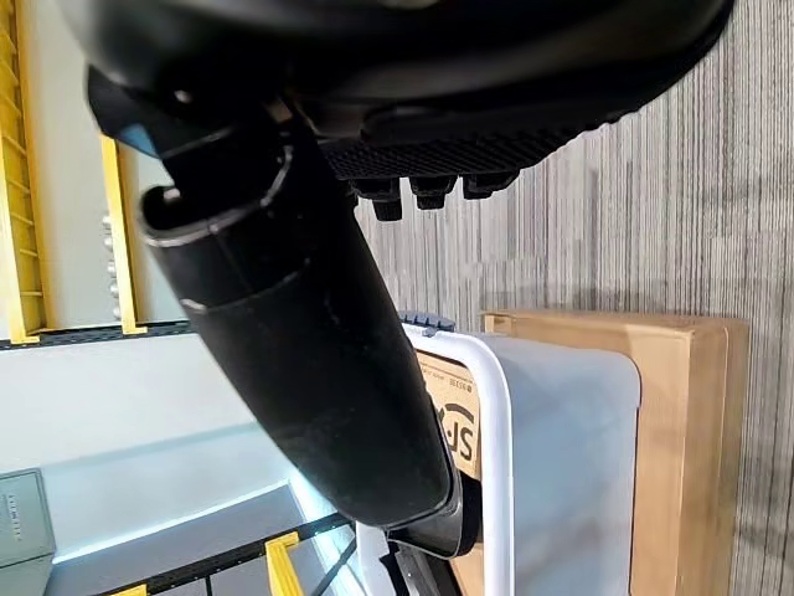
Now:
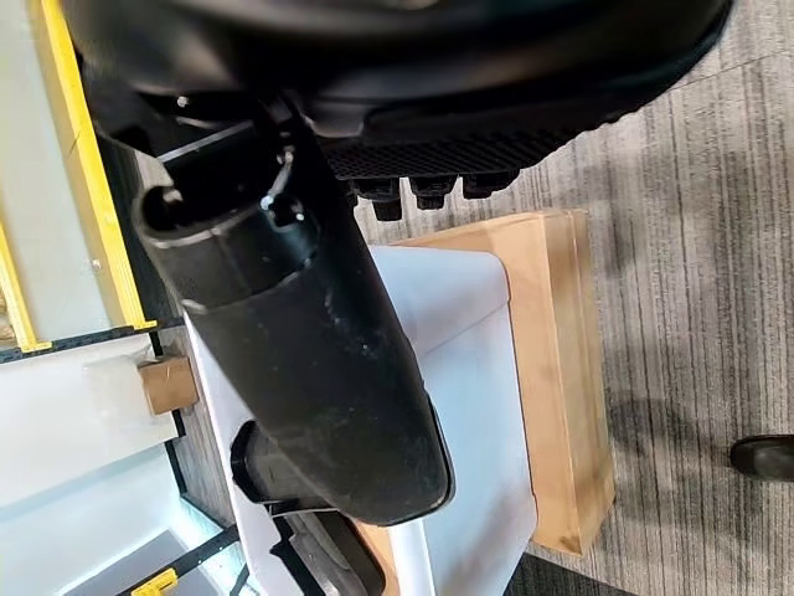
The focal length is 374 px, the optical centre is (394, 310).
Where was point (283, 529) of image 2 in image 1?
[392, 546]
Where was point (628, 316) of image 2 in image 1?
[780, 446]
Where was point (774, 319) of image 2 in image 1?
out of view
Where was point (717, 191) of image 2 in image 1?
out of view
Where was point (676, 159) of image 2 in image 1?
out of view
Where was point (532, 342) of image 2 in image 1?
[657, 454]
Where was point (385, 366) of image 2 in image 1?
on the gripper
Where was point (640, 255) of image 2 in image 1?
out of view
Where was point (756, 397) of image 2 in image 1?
out of view
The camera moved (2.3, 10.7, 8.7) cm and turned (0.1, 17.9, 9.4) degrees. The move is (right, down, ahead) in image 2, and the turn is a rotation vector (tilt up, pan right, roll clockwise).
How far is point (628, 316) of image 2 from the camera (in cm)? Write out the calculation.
Match in image 1: (780, 446)
Lens distortion: small
Without the rotation = (780, 446) rotated by (-0.1, -17.9, -9.4) degrees = (605, 375)
Parallax in y = 375 − 316 = 59 px
Pixels from centre = 375 − 310 = 65 px
Depth = (focal length × move down − pixels from centre × move ahead) / parallax = (374 × 10.7 − 65 × 8.7) / 59 = (4001.8 − 565.5) / 59 = 3436.3 / 59 = 58.2 cm
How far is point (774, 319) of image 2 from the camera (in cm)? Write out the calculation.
Match in image 1: out of view, so can't triangulate
Estimated depth ≈ 47.4 cm
